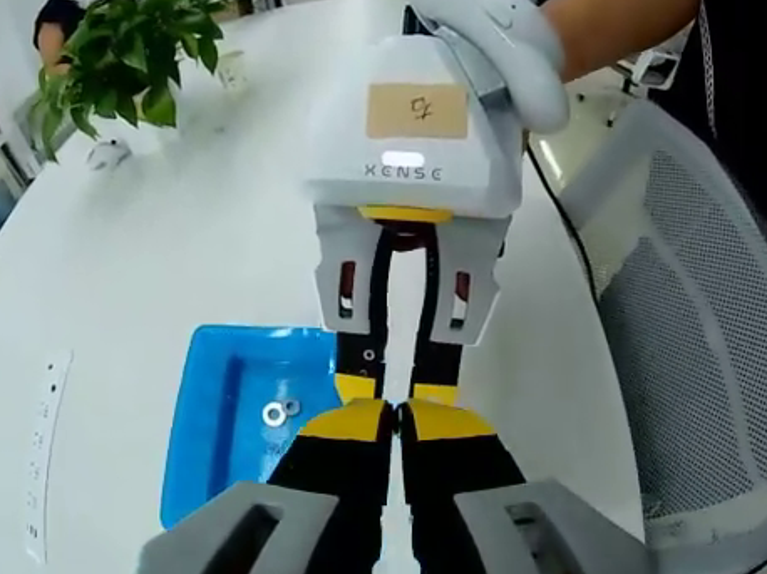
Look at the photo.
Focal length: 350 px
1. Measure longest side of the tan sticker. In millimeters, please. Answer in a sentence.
The longest side of the tan sticker is approximately 26mm.
